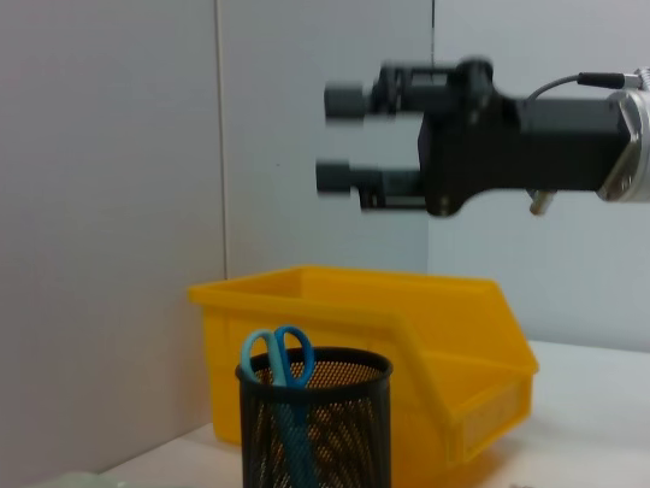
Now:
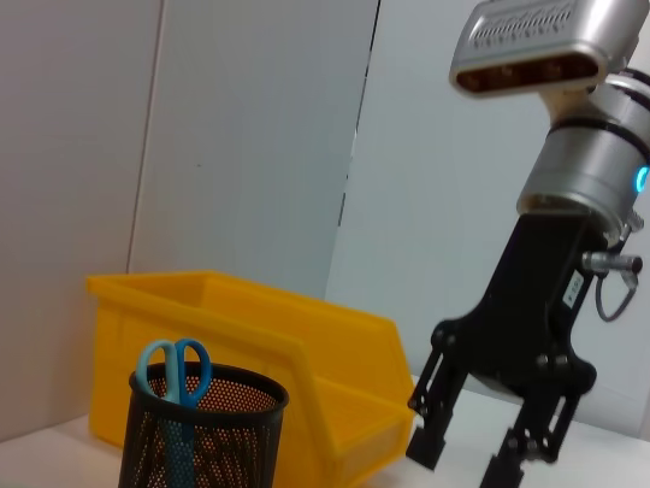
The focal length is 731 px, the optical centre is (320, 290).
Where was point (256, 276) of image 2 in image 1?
[352, 264]
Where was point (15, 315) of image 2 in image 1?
[127, 333]
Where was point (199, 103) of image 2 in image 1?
[265, 102]
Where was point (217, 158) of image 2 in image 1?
[292, 154]
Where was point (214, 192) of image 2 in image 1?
[295, 187]
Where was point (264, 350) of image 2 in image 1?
[363, 327]
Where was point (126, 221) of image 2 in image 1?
[216, 229]
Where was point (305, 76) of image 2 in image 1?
[366, 57]
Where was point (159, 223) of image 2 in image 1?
[247, 226]
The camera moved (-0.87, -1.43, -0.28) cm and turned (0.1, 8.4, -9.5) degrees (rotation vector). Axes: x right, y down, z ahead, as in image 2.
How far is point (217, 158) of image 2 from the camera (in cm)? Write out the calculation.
Match in image 1: (292, 154)
Lens distortion: small
With the camera's turn undone = (292, 154) rotated by (-0.1, -8.4, 9.5) degrees = (207, 142)
Shift in y = 142 − 158 = -16 px
Pixels from centre = 142 − 290 = -148 px
Depth = (focal length × move down − pixels from centre × move ahead) / shift = (731 × (-1.43) − (-148) × (-0.28)) / (-16) = (-1045.33 − 41.44) / (-16) = -1086.77 / (-16) = 67.9 cm
